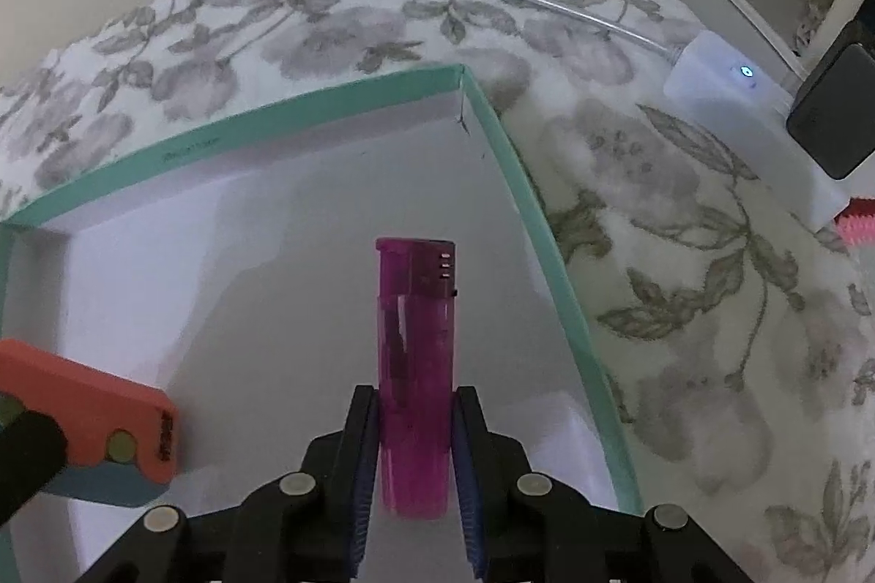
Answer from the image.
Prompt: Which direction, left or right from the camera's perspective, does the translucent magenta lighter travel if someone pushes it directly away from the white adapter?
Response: left

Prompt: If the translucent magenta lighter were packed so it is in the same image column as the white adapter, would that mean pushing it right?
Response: yes

